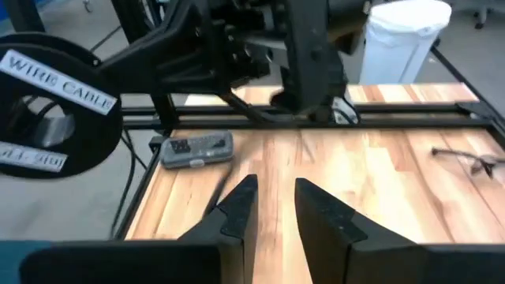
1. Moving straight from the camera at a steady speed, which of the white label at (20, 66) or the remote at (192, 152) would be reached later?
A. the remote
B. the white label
A
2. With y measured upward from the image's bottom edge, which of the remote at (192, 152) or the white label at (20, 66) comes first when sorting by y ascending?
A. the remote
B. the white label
A
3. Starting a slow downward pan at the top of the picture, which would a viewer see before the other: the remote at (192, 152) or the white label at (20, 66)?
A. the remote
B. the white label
B
